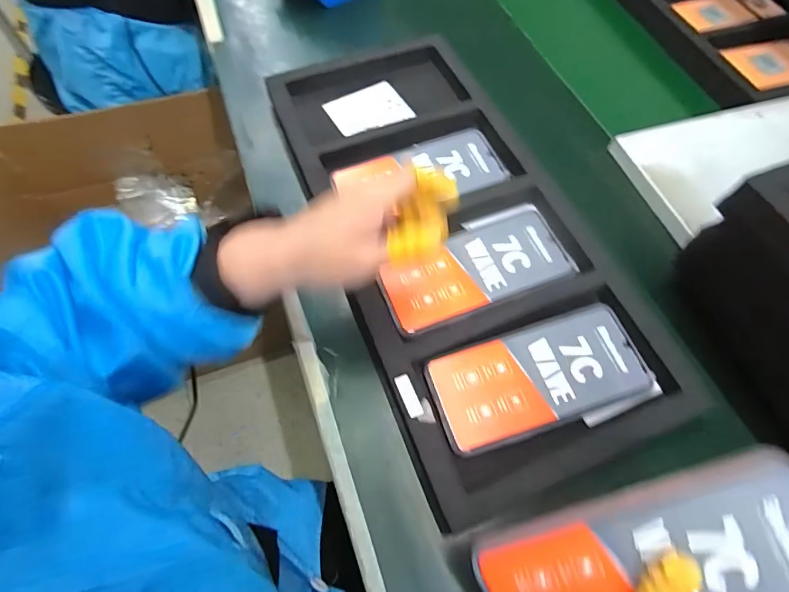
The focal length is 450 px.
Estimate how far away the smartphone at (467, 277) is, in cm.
39.7
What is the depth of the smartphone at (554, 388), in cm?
35.1
